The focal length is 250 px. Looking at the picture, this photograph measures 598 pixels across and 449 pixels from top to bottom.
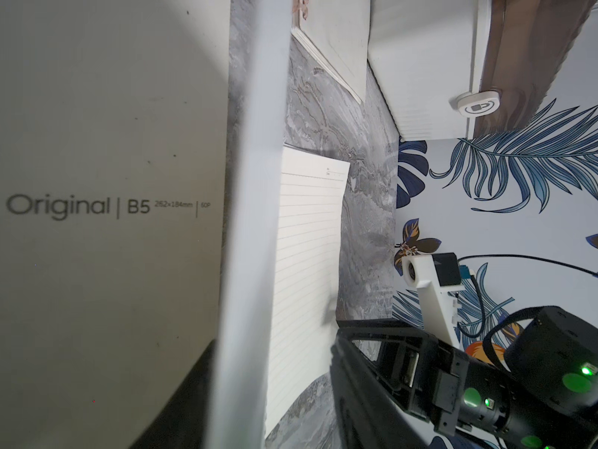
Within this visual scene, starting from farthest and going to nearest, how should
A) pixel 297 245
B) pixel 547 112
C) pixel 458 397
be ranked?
pixel 547 112
pixel 458 397
pixel 297 245

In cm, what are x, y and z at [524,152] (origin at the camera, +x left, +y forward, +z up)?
(-45.6, 53.8, 13.8)

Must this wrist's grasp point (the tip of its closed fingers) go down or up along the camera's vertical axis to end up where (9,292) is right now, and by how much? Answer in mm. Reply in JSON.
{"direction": "up", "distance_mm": 26}

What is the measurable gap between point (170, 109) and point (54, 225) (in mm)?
64

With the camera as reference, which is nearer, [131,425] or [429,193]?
[131,425]

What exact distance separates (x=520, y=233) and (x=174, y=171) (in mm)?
666

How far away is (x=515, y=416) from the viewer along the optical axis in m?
0.246

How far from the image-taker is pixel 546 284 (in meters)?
0.528

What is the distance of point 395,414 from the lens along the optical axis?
0.066m

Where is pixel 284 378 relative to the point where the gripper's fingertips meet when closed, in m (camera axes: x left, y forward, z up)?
(0.007, 0.120, -0.075)

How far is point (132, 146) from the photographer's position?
0.098 meters

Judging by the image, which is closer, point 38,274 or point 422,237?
point 38,274

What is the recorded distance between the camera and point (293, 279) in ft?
0.719

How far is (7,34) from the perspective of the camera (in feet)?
0.214

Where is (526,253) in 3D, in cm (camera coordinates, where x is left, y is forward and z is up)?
(-45.4, 54.2, -5.3)

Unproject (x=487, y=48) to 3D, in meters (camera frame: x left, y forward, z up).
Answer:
(-0.226, 0.311, 0.199)

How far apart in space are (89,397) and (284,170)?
161 mm

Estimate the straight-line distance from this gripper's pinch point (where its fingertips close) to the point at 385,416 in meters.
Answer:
0.043

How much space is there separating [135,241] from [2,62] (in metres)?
0.065

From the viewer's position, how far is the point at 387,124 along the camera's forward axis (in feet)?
1.574

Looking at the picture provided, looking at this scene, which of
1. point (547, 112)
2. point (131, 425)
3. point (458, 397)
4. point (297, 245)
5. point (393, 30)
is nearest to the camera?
point (131, 425)

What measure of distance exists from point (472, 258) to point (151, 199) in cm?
66.1

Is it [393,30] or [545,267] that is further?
[545,267]

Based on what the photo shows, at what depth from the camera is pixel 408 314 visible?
0.660 m

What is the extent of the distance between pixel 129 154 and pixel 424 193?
25.72 inches

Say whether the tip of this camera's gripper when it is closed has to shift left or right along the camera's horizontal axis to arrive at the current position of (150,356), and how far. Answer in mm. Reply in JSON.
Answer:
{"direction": "left", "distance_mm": 61}

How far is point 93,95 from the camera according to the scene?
85 millimetres
